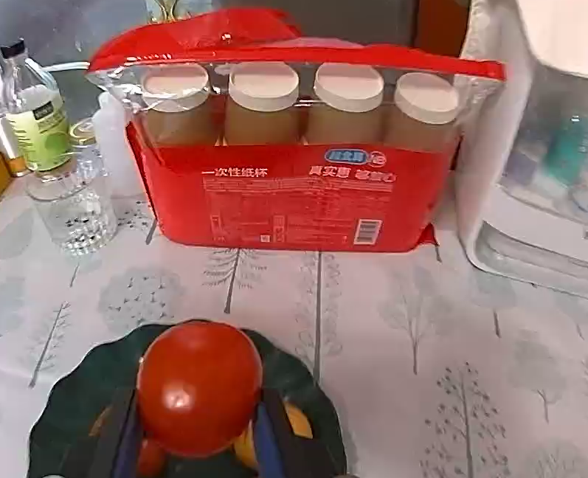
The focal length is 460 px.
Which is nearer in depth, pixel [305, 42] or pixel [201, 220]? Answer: pixel [305, 42]
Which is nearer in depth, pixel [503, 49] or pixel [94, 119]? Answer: pixel [503, 49]
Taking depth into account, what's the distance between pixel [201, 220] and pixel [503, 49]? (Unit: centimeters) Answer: 33.0 cm
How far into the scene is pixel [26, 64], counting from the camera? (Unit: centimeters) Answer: 44.0 cm
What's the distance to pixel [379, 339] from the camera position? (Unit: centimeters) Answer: 40.2 cm
